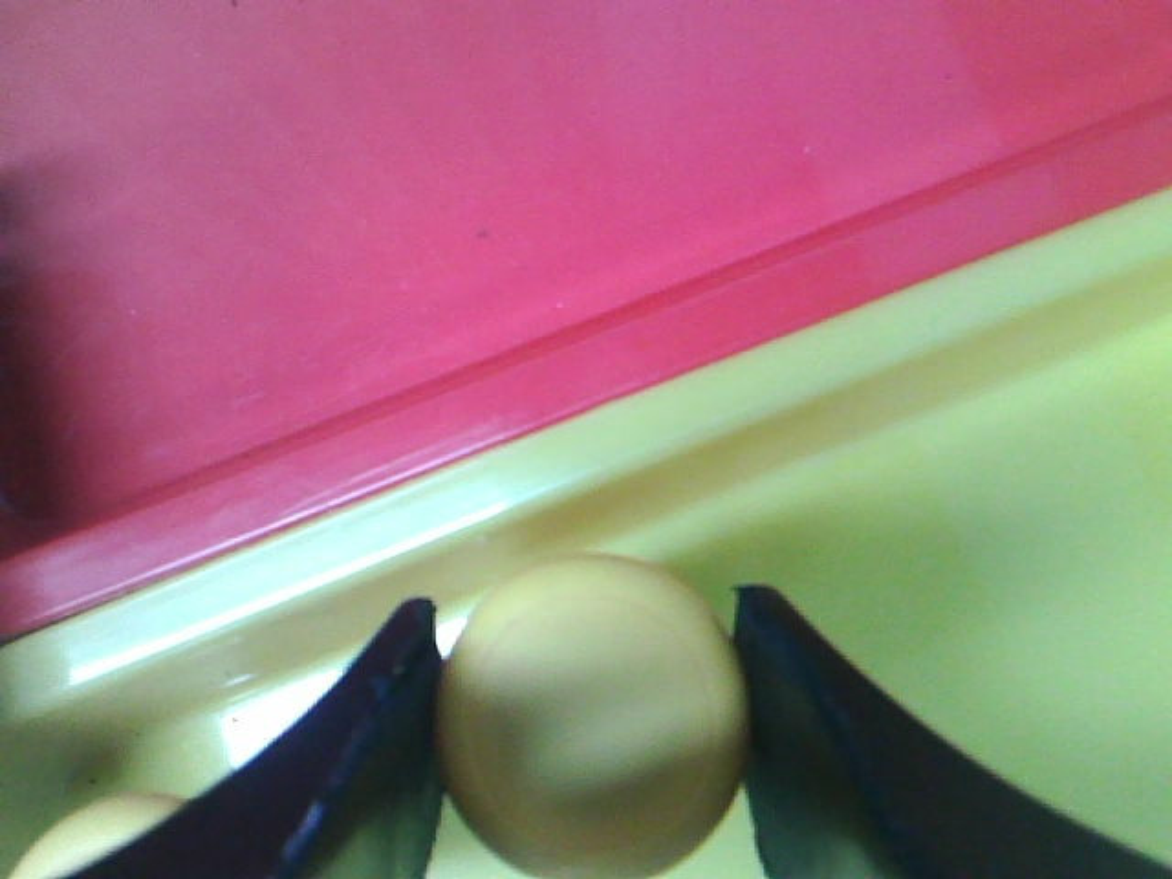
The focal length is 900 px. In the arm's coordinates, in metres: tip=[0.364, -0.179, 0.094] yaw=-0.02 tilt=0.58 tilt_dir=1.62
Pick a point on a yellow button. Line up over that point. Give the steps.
Yellow button: at (592, 715)
Spot straight below the gripper: (603, 666)
Offset right in the image ≈ -0.001 m
Offset up in the image ≈ -0.004 m
Image right, in the arm's axes = (cos(yaw), sin(yaw)) = (cos(-0.02), sin(-0.02)) = (1.000, -0.020)
Image up, in the arm's axes = (-sin(yaw), cos(yaw)) = (0.020, 1.000)
Move = offset right × image right + offset up × image up = -0.001 × (1.000, -0.020) + (-0.004) × (0.020, 1.000) = (-0.001, -0.004) m
Goal = tip + move = (0.364, -0.179) + (-0.001, -0.004) = (0.363, -0.183) m
Distance to move = √((-0.001)² + (-0.004)²) = 0.004 m
Already lined up (within 0.02 m)? 0.004 < 0.02, so yes
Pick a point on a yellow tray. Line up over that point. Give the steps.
Yellow tray: at (954, 495)
Spot straight below the gripper: (603, 666)
Offset right in the image ≈ 0.071 m
Offset up in the image ≈ 0.030 m
Image right, in the arm's axes = (cos(yaw), sin(yaw)) = (cos(-0.02), sin(-0.02)) = (1.000, -0.020)
Image up, in the arm's axes = (-sin(yaw), cos(yaw)) = (0.020, 1.000)
Move = offset right × image right + offset up × image up = 0.071 × (1.000, -0.020) + 0.030 × (0.020, 1.000) = (0.072, 0.029) m
Goal = tip + move = (0.364, -0.179) + (0.072, 0.029) = (0.436, -0.150) m
Distance to move = √(0.072² + 0.029²) = 0.078 m
Already lined up (within 0.02 m)? 0.078 ≥ 0.02, so no
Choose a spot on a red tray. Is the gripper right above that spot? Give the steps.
Red tray: at (456, 222)
Spot straight below the gripper: (603, 666)
Offset right in the image ≈ -0.035 m
Offset up in the image ≈ 0.097 m
Image right, in the arm's axes = (cos(yaw), sin(yaw)) = (cos(-0.02), sin(-0.02)) = (1.000, -0.020)
Image up, in the arm's axes = (-sin(yaw), cos(yaw)) = (0.020, 1.000)
Move = offset right × image right + offset up × image up = -0.035 × (1.000, -0.020) + 0.097 × (0.020, 1.000) = (-0.033, 0.098) m
Goal = tip + move = (0.364, -0.179) + (-0.033, 0.098) = (0.331, -0.081) m
Distance to move = √((-0.033)² + 0.098²) = 0.103 m
Lined up (within 0.02 m)? 0.103 ≥ 0.02, so no
